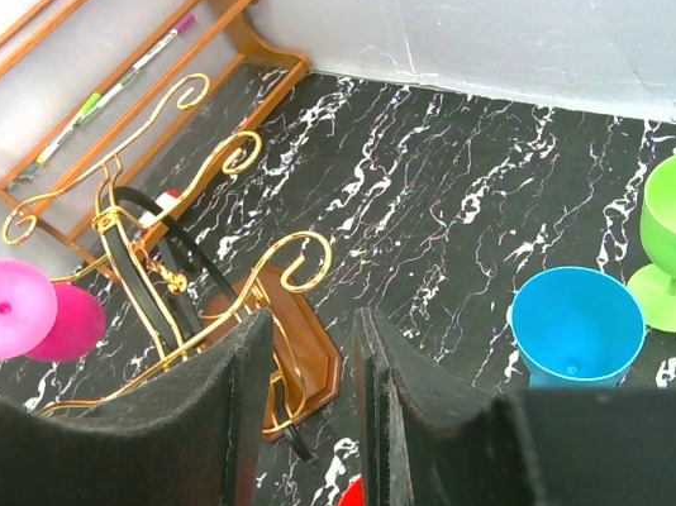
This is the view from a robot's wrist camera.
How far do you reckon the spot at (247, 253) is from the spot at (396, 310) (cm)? 24.3 centimetres
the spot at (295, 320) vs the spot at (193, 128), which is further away the spot at (193, 128)
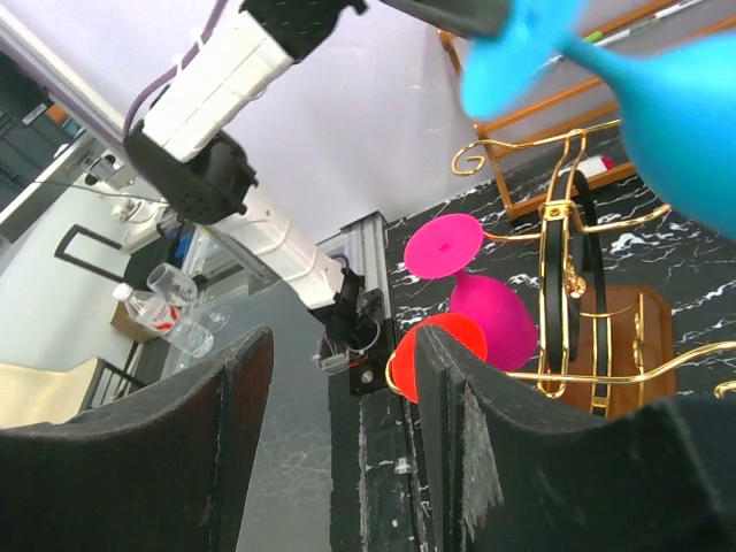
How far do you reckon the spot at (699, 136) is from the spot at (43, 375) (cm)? 256.4 centimetres
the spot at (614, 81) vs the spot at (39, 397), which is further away the spot at (39, 397)
